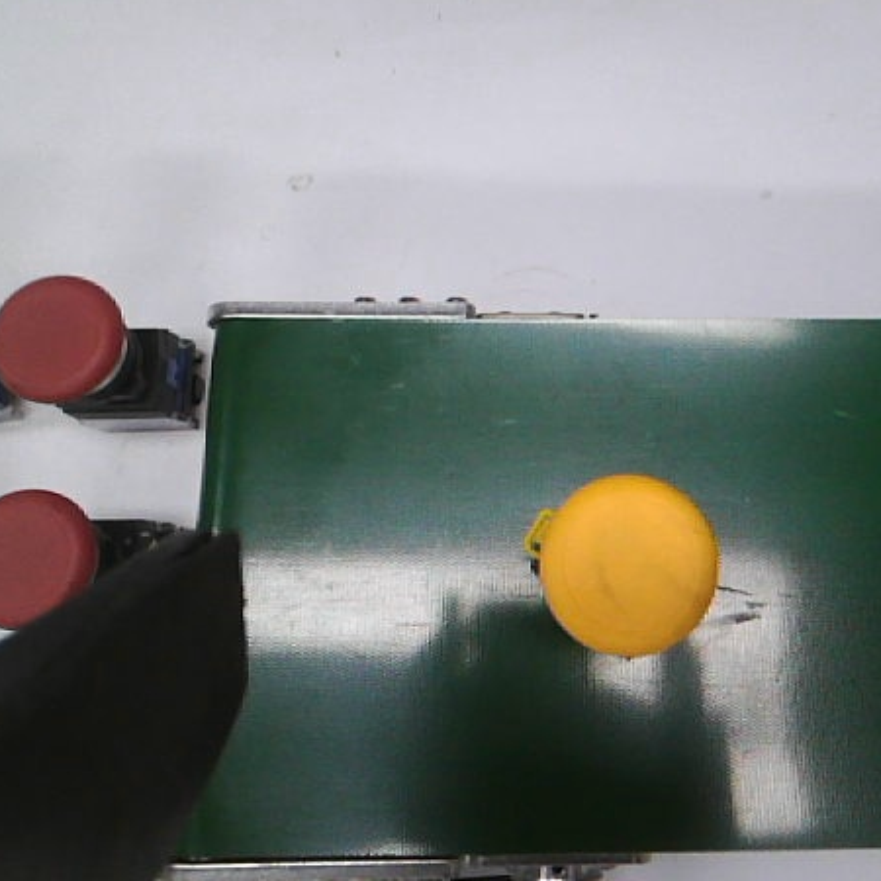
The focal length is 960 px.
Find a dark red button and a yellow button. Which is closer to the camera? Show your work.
Dark red button: pixel (59, 333), depth ≈ 27.5 cm
Yellow button: pixel (629, 547), depth ≈ 17.3 cm
Depths: 17.3 < 27.5
Answer: yellow button
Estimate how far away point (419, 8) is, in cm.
38.9
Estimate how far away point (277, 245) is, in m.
0.361
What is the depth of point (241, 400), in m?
0.279
